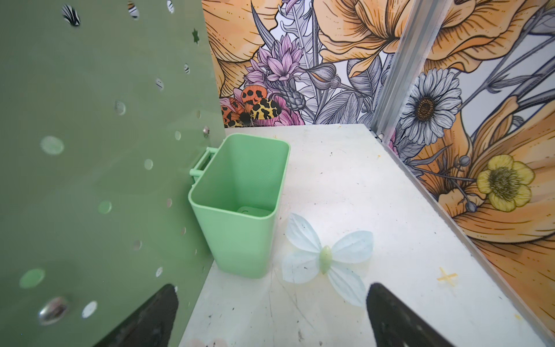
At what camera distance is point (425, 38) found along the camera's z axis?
0.340 meters

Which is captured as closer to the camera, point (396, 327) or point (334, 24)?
point (396, 327)

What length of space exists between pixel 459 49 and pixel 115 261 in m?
0.473

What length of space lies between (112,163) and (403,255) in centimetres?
27.6

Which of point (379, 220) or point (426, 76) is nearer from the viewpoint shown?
point (379, 220)

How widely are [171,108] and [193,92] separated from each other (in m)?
0.027

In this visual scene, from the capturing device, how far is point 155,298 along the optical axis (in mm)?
81

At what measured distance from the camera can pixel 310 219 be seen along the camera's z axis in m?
0.257

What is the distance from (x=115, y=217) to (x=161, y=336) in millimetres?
54

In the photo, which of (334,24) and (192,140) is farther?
(334,24)

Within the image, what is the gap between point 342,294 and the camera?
193 millimetres

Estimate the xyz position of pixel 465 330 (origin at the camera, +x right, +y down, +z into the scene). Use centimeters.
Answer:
(17.4, 12.2, 17.3)

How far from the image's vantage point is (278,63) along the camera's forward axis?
0.376m

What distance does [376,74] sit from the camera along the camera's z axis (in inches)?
15.90

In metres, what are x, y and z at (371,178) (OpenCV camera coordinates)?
(0.161, -0.007, 0.314)

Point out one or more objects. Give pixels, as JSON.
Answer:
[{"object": "small green bin", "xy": [240, 204]}]

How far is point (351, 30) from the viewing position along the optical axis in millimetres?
351

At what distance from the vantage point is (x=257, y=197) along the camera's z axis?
9.31 inches
